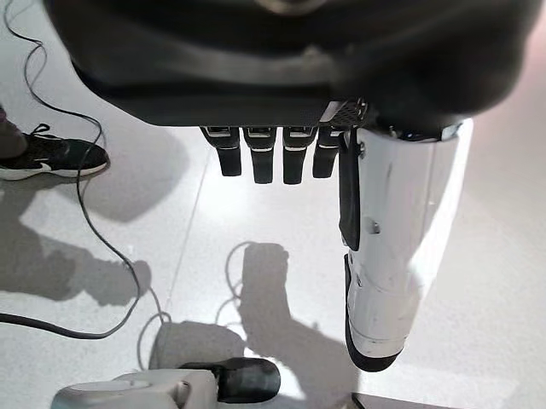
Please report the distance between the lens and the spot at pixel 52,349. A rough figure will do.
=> About 517 mm
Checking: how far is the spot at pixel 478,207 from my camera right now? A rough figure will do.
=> About 689 mm
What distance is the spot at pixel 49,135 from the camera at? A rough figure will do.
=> About 678 mm
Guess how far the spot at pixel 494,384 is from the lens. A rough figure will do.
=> About 522 mm
